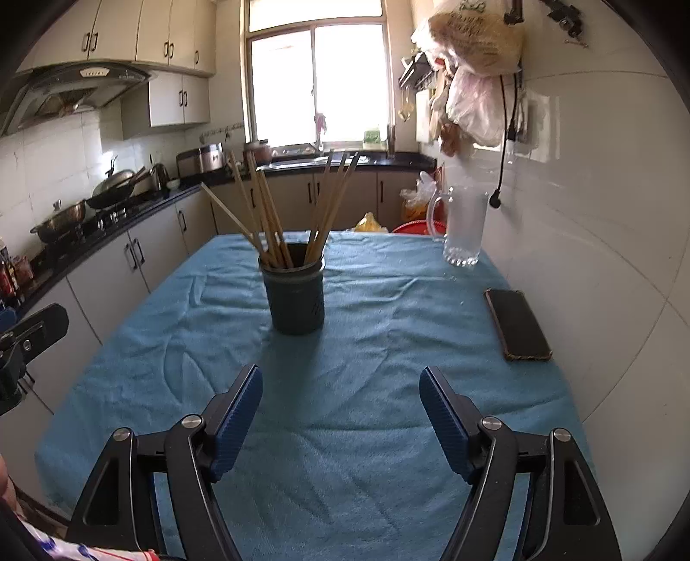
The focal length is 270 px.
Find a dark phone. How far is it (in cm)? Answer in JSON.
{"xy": [523, 341], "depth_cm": 29.7}
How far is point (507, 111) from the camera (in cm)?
45.4
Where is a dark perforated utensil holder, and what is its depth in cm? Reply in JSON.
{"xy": [293, 291], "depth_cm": 30.2}
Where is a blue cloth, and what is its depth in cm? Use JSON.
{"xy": [341, 470], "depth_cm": 19.5}
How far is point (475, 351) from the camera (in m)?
0.305
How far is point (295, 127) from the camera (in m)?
1.780
